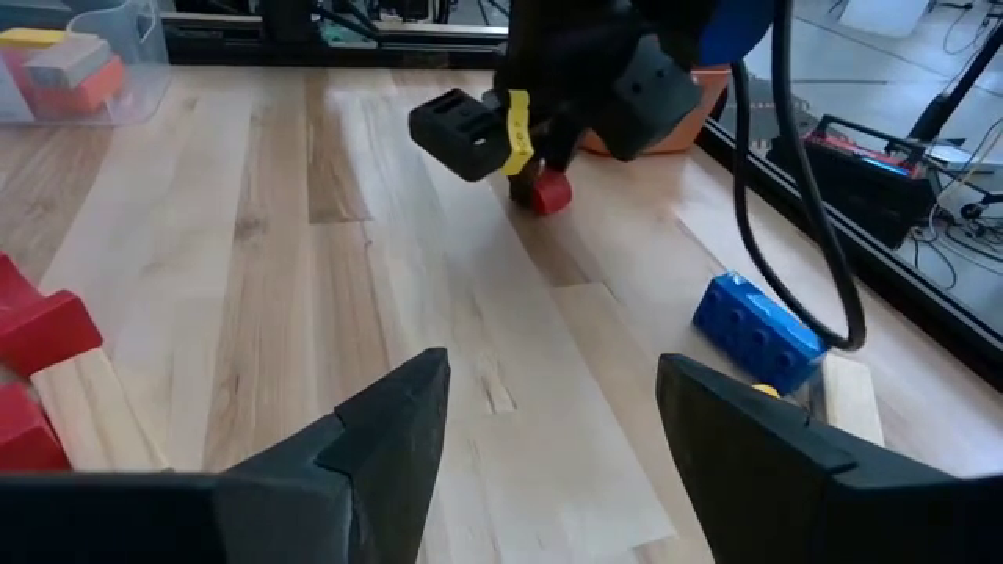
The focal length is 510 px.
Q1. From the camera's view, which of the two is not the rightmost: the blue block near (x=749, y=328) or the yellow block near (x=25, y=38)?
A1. the yellow block

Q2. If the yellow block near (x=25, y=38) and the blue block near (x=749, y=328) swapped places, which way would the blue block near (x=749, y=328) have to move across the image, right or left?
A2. left

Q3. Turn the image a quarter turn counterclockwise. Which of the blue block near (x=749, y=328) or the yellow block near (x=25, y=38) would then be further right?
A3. the blue block

